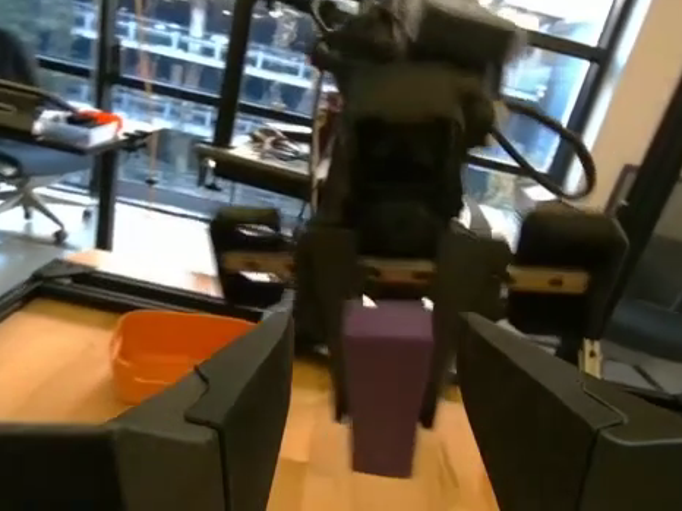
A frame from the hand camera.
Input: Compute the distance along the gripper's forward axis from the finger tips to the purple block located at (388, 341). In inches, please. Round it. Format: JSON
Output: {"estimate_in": 1}
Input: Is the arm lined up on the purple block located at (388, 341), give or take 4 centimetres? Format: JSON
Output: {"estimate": true}
